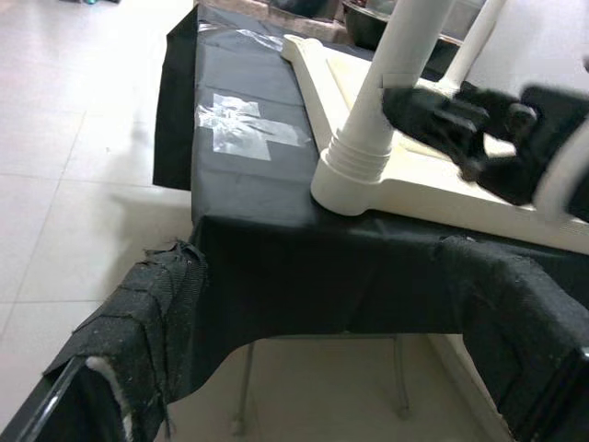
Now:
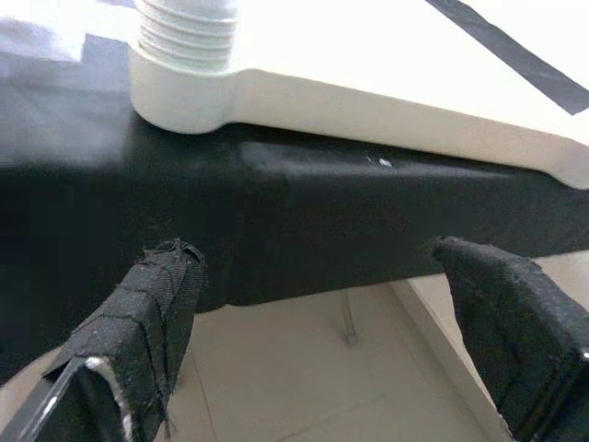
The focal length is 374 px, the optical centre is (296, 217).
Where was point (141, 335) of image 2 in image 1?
on the gripper
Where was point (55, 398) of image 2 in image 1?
on the gripper
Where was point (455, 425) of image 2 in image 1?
out of view
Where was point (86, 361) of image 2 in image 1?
on the gripper
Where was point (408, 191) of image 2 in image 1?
hidden
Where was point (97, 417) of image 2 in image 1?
on the gripper
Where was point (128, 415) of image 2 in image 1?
on the gripper
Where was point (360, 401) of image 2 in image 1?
out of view
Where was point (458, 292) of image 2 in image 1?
on the gripper
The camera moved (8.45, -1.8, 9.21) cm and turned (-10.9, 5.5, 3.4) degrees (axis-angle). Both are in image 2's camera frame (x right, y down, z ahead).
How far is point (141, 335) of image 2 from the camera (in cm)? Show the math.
Match in image 1: it moves with the camera, so can't triangulate
Depth by eye ≈ 6.6 cm
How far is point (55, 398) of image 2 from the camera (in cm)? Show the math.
Match in image 1: it moves with the camera, so can't triangulate
Depth by eye ≈ 5.4 cm
